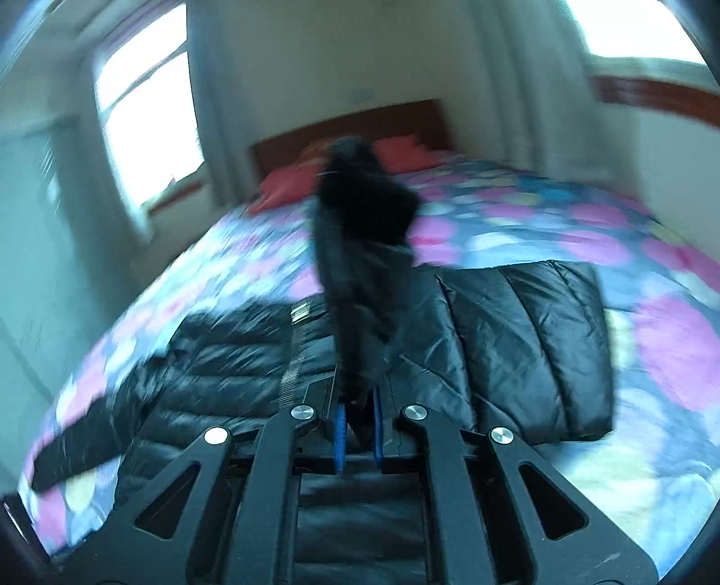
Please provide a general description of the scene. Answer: The photo shows a bedroom in which a shiny black padded jacket lies on a bed with a colourful patterned cover, and part of the garment is raised above the gripper in the foreground. Red pillows rest against a dark wooden headboard at the far end of the bed. Bright windows with pale curtains are visible on both sides of the room.
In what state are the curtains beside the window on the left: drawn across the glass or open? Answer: The curtains are open, leaving the window glass uncovered.
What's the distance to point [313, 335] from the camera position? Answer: 32.9 cm.
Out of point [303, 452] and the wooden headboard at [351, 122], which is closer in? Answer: Point [303, 452].
